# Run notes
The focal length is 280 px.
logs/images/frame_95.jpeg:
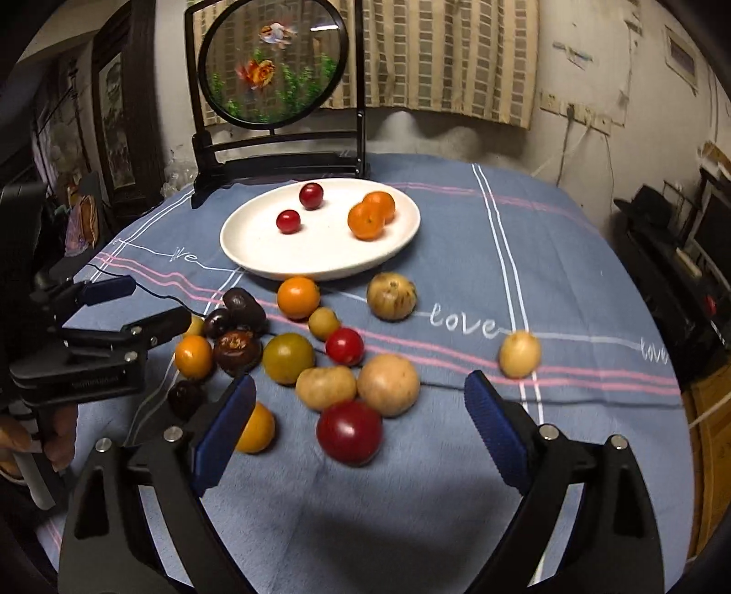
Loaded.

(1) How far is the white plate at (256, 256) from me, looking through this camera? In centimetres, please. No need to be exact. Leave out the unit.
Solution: 32
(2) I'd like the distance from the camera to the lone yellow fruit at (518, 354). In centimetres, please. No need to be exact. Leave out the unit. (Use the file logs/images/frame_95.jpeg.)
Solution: 19
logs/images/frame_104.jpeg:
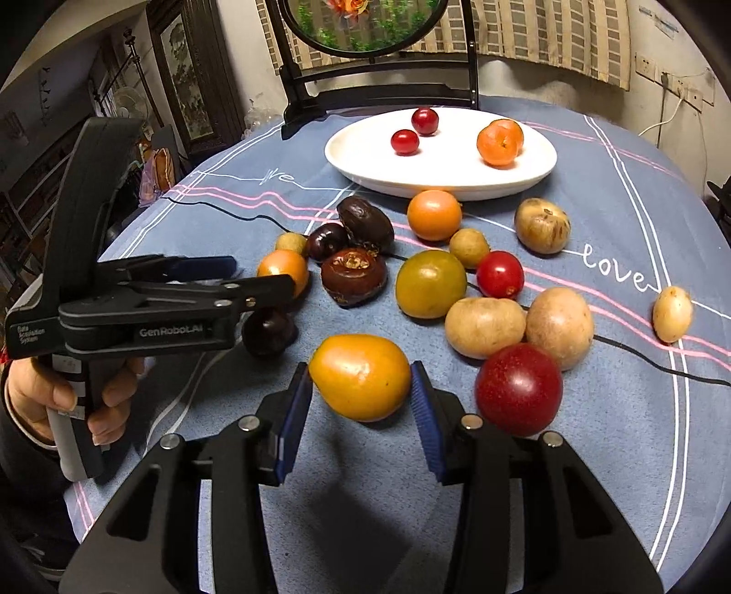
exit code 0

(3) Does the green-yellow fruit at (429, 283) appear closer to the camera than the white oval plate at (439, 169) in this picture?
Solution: yep
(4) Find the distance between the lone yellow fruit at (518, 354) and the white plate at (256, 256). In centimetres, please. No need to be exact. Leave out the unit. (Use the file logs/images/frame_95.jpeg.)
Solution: 30
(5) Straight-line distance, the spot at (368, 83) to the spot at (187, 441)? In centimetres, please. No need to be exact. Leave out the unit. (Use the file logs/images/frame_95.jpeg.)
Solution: 105
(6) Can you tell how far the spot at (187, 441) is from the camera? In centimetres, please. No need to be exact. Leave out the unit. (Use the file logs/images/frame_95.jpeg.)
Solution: 6
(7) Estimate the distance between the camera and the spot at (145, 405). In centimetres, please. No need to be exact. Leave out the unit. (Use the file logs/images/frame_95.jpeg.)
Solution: 18
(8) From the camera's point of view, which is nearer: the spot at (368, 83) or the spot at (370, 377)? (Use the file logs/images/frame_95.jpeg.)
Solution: spot at (370, 377)
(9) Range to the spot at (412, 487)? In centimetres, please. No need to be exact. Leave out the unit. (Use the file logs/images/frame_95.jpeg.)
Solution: 15
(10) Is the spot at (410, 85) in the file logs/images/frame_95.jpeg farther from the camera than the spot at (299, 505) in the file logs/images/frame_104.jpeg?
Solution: yep
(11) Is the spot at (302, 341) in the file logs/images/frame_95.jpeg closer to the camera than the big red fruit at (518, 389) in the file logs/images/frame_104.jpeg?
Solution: nope
